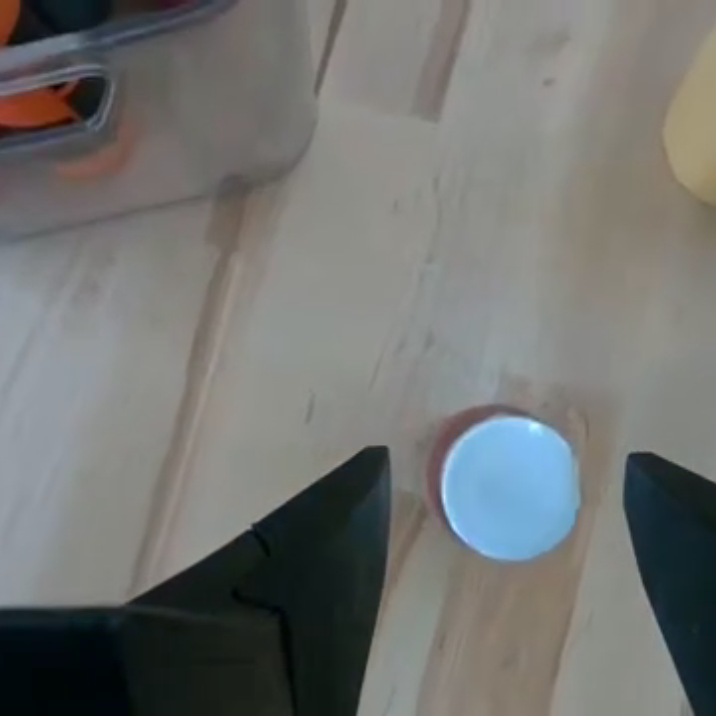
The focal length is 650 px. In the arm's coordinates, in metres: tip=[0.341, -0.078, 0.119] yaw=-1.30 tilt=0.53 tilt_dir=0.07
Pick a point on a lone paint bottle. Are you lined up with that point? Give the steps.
Lone paint bottle: pixel (508, 484)
Where the gripper would land: (498, 476)
Offset right in the picture: about 0.002 m
Offset up in the picture: about -0.001 m
Picture right, in the arm's axes = (cos(yaw), sin(yaw)) = (cos(-1.30), sin(-1.30)) = (0.267, -0.964)
Picture up, in the arm's axes = (-sin(yaw), cos(yaw)) = (0.964, 0.267)
Move = offset right * picture right + offset up * picture up = 0.002 * (0.267, -0.964) + (-0.001) * (0.964, 0.267) = (0.000, -0.002) m
Goal = tip + move = (0.341, -0.078) + (0.000, -0.002) = (0.341, -0.080) m
Length of the move = sqrt(0.000^2 + (-0.002)^2) = 0.002 m
Lined up (within 0.02 m)? 0.002 < 0.02, so yes
